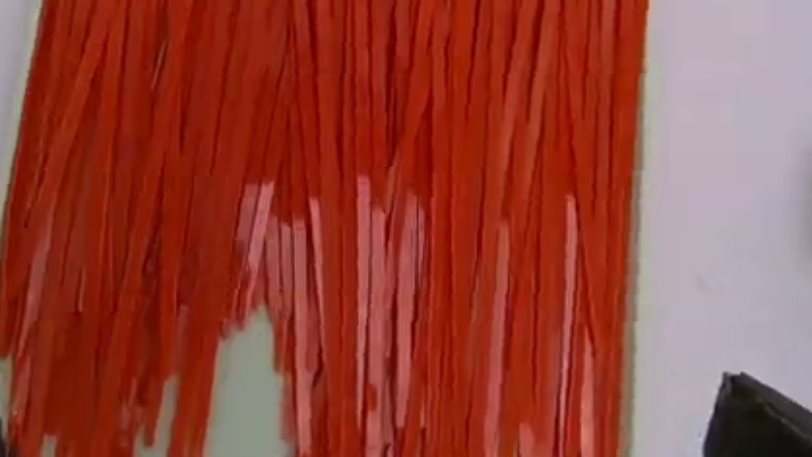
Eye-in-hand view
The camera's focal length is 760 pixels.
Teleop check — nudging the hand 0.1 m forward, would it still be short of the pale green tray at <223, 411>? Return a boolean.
True
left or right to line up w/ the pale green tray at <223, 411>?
Left.
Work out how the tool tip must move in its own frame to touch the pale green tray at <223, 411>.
0.051 m left, then 0.150 m down, then 0.149 m forward.
